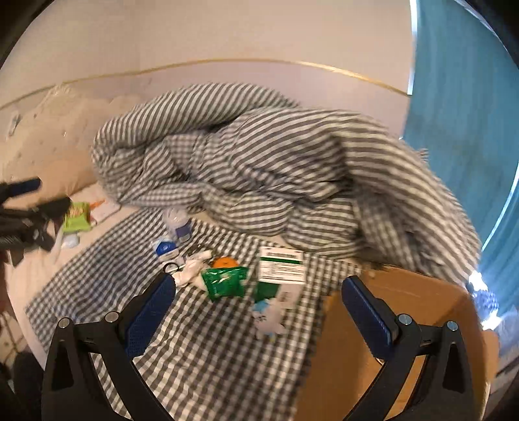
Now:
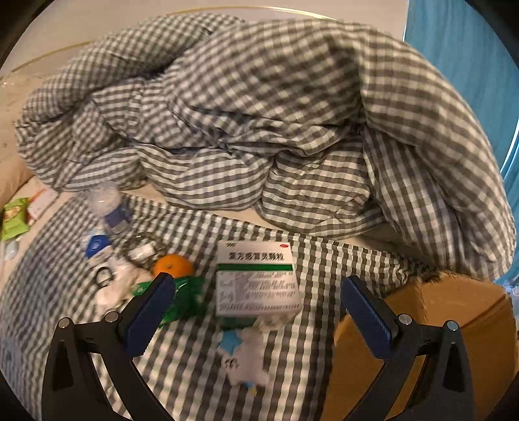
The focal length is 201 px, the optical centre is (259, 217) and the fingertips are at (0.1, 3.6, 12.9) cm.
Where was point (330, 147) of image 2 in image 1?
[332, 195]
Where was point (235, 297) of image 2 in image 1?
[266, 283]
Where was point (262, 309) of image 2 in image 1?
[283, 292]
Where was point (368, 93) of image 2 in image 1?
[350, 162]
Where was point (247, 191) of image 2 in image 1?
[276, 222]
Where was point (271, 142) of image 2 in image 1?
[294, 192]
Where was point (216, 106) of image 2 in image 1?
[261, 166]
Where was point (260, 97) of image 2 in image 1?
[288, 163]
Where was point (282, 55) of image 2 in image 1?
[302, 139]
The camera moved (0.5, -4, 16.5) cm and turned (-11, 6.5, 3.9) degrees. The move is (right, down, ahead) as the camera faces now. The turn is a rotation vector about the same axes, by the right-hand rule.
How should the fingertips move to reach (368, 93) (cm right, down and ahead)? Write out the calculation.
Same point in image 1: (350, 162)
Lens distortion: too large to triangulate
Depth by eye ≈ 16.7 cm
Right of the camera ≈ 12.1 cm
Down from the camera ≈ -13.8 cm
From the fingertips = (right, down, depth) − fingertips = (12.1, -13.8, 16.7) − (0.1, 3.6, 12.9) = (12.0, -17.4, 3.8) cm
Would closing now pinch that exact spot? no
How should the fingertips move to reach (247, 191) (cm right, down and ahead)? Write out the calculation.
Same point in image 1: (276, 222)
Lens distortion: small
Corrected for the turn = (276, 222) rotated by (11, -6.5, -3.9) degrees = (252, 183)
Disparity in y = 183 − 191 = -8 px, too small to triangulate
Depth by eye ≈ 32.4 cm
Right of the camera = (x − centre x) × depth / focal length = (247 − 259) × 32.4 / 201 = -1.9 cm
Down from the camera = (y − centre y) × depth / focal length = (191 − 217) × 32.4 / 201 = -4.2 cm
From the fingertips = (right, down, depth) − fingertips = (-1.9, -4.2, 32.4) − (0.1, 3.6, 12.9) = (-2.0, -7.8, 19.5) cm
Would closing now pinch that exact spot? no
